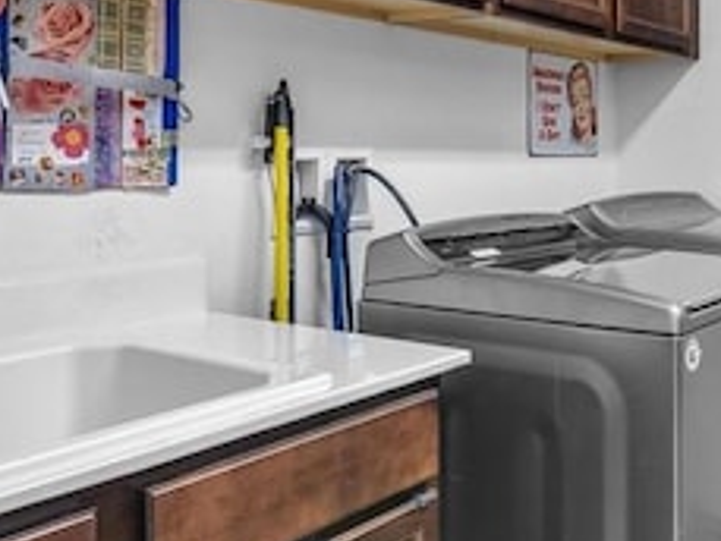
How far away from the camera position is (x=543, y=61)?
271 cm

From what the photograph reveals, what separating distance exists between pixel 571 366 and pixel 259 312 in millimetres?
690

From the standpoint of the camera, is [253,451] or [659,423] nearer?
[253,451]

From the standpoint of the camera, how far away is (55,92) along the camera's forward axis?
65.9 inches

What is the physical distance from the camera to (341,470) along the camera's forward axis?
134 cm

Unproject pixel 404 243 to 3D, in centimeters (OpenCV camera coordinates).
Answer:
(10, -6, 196)

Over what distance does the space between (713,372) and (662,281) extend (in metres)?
0.20

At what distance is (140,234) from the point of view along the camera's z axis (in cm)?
181

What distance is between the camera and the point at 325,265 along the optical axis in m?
2.12

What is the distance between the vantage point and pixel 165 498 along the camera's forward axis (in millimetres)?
1144

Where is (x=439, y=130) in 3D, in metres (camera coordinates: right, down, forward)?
(0.21, -0.36, 2.41)

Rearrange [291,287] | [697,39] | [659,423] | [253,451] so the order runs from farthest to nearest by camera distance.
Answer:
[697,39] > [291,287] > [659,423] > [253,451]

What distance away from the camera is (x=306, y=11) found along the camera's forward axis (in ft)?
6.73

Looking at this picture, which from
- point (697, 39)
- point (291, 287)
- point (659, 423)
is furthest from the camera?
point (697, 39)

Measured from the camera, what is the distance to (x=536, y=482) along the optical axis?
1.72 metres

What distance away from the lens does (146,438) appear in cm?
114

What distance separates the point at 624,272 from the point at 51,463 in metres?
1.11

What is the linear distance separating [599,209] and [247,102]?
3.40 feet

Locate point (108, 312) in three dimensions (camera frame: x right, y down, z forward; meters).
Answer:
(-0.41, 0.06, 1.74)

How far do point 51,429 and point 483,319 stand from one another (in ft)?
2.37

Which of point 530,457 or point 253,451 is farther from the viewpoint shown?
point 530,457

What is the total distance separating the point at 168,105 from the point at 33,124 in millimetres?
250
